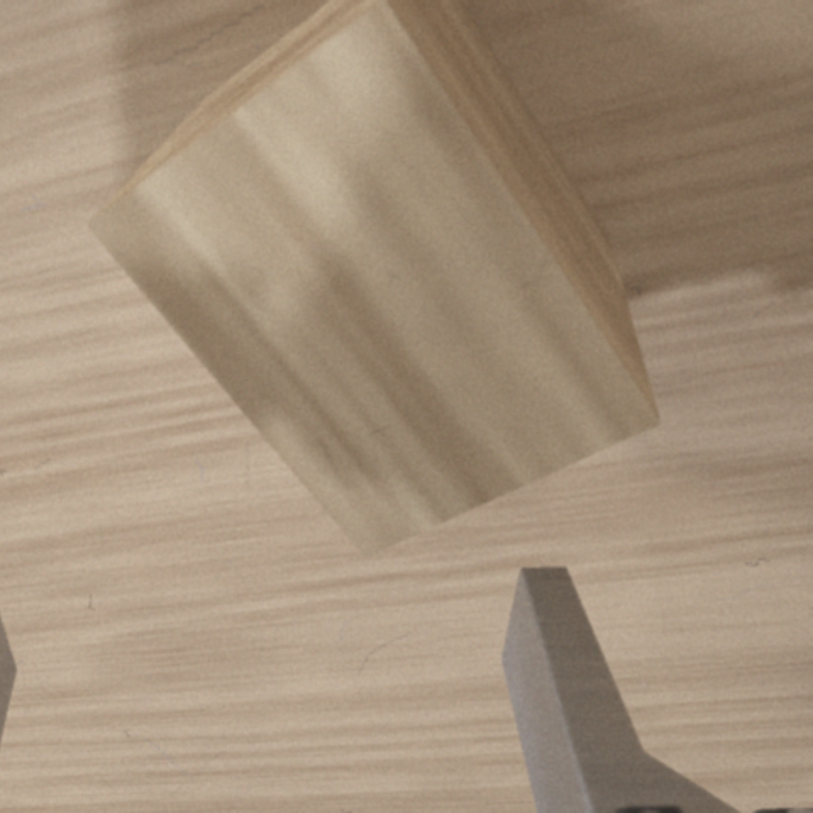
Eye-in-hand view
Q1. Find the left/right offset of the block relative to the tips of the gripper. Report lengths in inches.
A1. Right by 0.6 inches.

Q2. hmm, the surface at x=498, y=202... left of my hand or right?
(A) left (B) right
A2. B

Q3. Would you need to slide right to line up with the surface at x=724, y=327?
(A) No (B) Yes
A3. B

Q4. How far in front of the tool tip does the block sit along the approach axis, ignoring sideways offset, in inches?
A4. 0.5 inches.

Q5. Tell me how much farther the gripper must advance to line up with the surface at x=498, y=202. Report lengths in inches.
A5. 0.4 inches.

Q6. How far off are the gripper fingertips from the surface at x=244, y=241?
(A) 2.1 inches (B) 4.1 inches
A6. A

